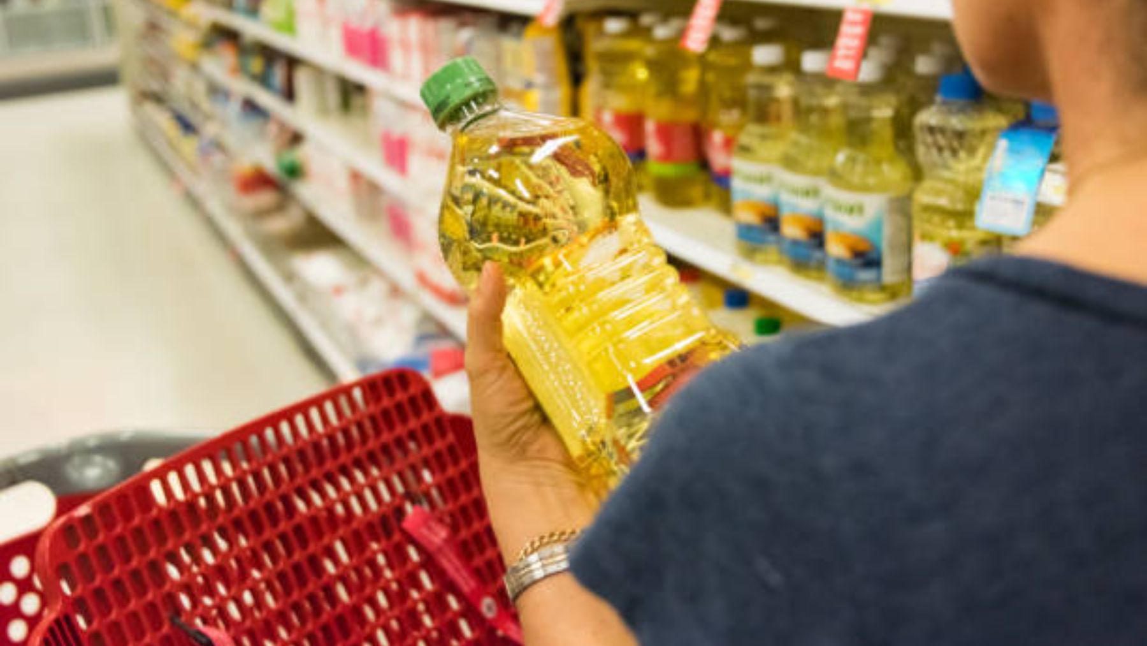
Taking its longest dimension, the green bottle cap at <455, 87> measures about 1.6 inches.
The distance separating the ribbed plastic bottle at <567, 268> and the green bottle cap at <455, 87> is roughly 5.3 inches.
